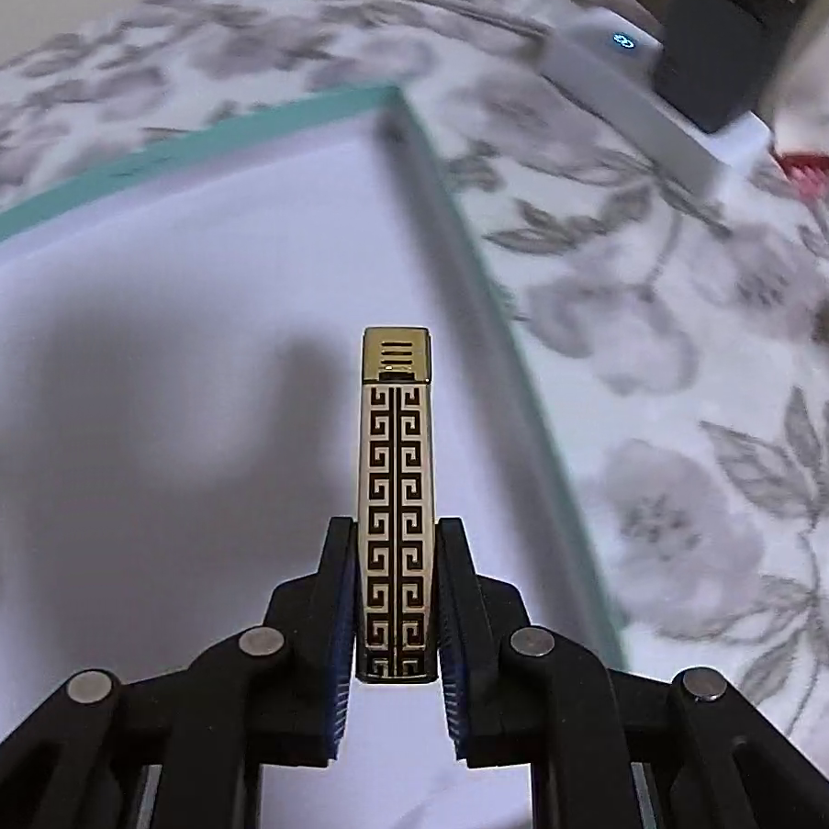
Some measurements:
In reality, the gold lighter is 15 mm wide.
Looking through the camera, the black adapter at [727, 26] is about 148 mm away.
